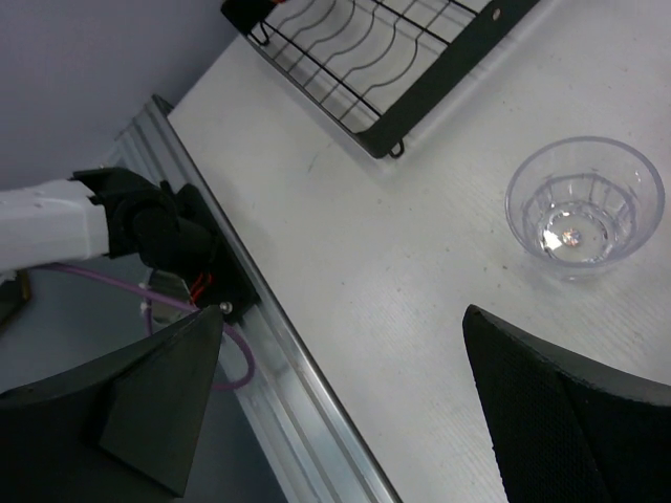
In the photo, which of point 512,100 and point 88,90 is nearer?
point 512,100

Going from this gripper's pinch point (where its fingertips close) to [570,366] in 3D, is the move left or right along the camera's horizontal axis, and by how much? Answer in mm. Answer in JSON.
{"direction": "right", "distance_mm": 50}

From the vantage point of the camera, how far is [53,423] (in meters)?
0.06

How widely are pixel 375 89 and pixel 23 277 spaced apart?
2.047ft

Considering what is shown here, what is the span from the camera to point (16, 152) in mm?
568

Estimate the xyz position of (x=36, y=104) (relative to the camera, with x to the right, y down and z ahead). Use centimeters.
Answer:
(-40.8, -20.4, 54.0)

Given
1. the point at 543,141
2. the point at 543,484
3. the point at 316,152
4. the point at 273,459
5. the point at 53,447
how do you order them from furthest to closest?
1. the point at 316,152
2. the point at 273,459
3. the point at 543,141
4. the point at 543,484
5. the point at 53,447

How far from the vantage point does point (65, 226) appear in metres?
0.32

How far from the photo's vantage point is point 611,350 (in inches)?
11.44

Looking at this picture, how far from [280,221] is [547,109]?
281 mm

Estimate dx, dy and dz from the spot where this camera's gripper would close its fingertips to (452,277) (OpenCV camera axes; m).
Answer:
(0.095, -0.001, 0.206)

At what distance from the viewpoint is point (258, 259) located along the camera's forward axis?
45.7cm

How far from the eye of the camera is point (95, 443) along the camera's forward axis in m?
0.07

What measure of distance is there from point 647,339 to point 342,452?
0.25 meters

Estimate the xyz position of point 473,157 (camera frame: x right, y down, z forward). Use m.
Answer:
(0.117, -0.091, 0.372)

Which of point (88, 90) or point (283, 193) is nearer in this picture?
point (283, 193)

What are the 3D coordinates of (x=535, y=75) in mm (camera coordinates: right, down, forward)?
(171, -162, 364)

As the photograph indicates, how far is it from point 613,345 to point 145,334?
1.613 feet

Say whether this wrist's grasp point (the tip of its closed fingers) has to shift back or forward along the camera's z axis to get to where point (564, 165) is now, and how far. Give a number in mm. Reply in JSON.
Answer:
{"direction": "forward", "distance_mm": 132}

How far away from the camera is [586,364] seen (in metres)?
0.09

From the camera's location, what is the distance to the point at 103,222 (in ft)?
1.12

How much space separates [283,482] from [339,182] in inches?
11.57

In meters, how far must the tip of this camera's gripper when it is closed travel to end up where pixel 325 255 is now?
0.27

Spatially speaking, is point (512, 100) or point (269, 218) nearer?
point (512, 100)

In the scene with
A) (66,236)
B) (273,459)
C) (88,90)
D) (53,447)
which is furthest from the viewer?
(88,90)

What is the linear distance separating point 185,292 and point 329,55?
0.32m

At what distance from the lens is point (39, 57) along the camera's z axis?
0.51 m
